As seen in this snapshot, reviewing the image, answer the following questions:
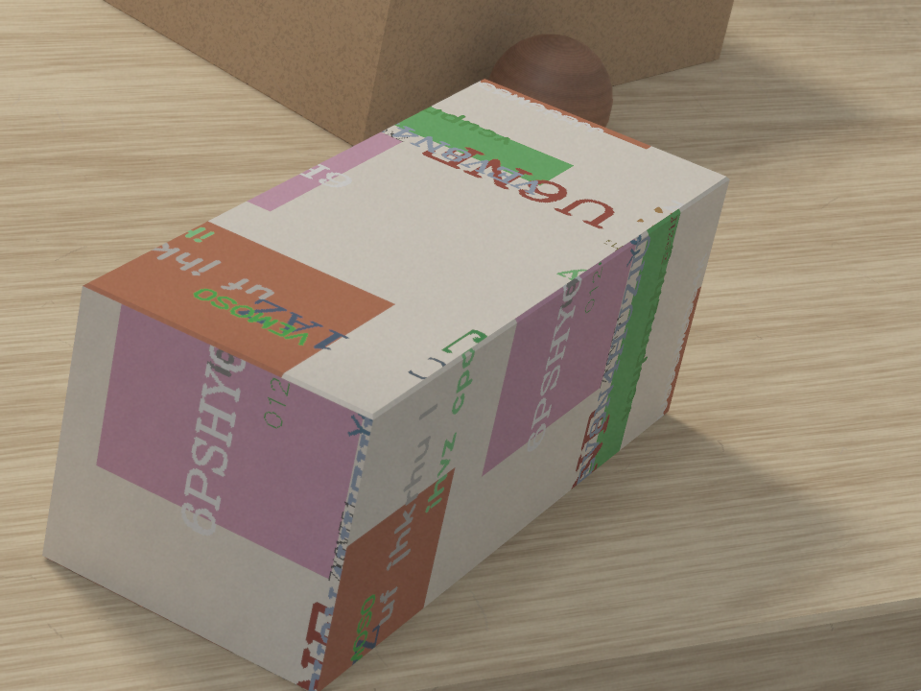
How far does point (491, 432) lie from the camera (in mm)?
645

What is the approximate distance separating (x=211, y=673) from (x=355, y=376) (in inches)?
2.94

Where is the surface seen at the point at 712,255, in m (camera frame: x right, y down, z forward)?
(0.076, -0.027, 0.854)

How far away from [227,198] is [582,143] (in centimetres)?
13.9

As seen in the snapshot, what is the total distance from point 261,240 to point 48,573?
0.292 ft

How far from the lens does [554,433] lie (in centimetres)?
68.4

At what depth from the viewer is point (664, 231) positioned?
27.46 inches

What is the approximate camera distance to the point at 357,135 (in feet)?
2.853

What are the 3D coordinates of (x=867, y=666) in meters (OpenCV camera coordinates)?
(0.101, 0.080, 0.701)

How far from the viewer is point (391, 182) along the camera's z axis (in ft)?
2.241

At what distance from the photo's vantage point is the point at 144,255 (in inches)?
24.56

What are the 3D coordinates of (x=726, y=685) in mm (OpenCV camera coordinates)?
(64, 82, 678)

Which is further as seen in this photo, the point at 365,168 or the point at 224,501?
the point at 365,168

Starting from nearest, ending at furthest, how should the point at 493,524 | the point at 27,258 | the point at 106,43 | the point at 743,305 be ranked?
the point at 493,524 < the point at 27,258 < the point at 743,305 < the point at 106,43

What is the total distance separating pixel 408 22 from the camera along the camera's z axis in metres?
0.858

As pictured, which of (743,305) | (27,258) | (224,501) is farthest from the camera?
(743,305)

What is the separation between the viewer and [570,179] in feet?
2.314

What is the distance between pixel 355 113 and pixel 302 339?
10.74 inches

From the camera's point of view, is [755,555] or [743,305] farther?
[743,305]

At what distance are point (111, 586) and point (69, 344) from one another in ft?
0.373

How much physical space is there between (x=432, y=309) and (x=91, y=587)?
3.89 inches

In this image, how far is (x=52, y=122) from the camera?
84.6 cm

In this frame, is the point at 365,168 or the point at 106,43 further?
the point at 106,43
